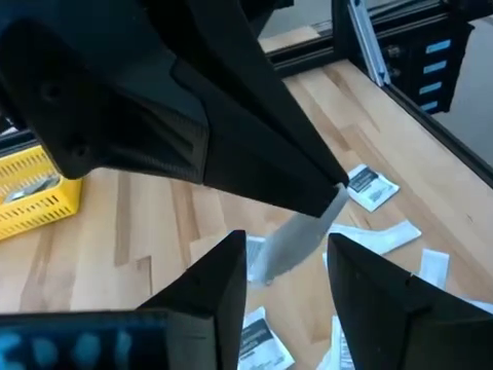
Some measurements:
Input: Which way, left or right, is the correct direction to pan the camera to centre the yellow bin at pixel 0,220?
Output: left
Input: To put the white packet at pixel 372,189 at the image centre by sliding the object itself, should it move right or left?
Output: left
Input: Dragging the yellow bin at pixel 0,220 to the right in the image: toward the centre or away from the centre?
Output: toward the centre
